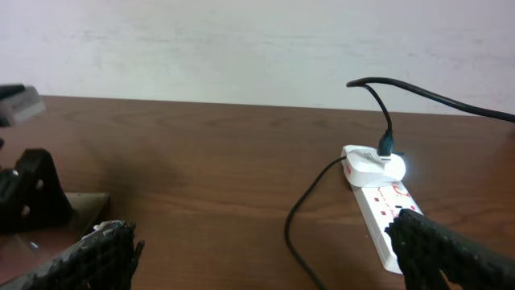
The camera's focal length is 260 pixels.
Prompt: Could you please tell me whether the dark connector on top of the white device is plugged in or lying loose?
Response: It appears to be plugged into the white device.

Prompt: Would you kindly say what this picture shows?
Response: The picture shows a white device with a dark cable connector plugged into it on a brown wooden surface, with parts of a black gripper at the edges.

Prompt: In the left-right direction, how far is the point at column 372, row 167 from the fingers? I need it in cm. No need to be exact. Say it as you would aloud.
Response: Right fifteen centimetres

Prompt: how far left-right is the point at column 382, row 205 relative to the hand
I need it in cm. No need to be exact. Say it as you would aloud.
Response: Right fifteen centimetres

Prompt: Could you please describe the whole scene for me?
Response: A brown wooden surface stands against a plain, pale wall. On the right is a white device with a rounded end and a long flat body, with a dark connector plugged into its top and black cables nearby. Dark gripper parts show at the lower left and lower right edges, and some dark equipment is partly in view on the left.

